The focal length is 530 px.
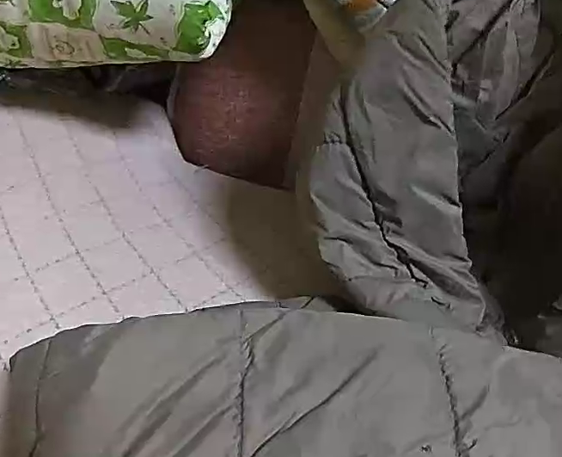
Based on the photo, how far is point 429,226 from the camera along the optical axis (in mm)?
267

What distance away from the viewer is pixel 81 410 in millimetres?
143

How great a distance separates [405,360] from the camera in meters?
0.182

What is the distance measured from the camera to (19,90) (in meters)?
0.400

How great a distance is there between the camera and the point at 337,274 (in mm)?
264

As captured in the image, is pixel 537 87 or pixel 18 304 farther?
pixel 537 87

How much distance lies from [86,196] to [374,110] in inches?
7.68

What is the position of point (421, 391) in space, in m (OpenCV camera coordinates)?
(0.049, 0.055, 0.173)

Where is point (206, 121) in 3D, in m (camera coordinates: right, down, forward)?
(-0.060, -0.090, 0.432)

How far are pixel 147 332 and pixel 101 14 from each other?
220mm

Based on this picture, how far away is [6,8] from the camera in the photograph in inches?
11.32

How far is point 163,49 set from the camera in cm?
31.8

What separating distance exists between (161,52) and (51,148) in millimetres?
109

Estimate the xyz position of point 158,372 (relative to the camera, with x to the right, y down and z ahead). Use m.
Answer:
(-0.039, 0.044, 0.159)

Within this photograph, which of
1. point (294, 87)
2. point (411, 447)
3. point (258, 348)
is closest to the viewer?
point (411, 447)

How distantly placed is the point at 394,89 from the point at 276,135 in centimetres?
18.6

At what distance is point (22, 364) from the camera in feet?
0.540

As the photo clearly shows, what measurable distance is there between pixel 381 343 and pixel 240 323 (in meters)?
0.051

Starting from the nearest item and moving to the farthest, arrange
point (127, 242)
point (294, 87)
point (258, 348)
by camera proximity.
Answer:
point (258, 348), point (127, 242), point (294, 87)

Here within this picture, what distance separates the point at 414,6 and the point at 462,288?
15.2cm

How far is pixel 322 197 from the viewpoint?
26.5 cm

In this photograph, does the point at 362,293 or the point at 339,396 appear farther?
the point at 362,293

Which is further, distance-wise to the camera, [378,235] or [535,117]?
[535,117]
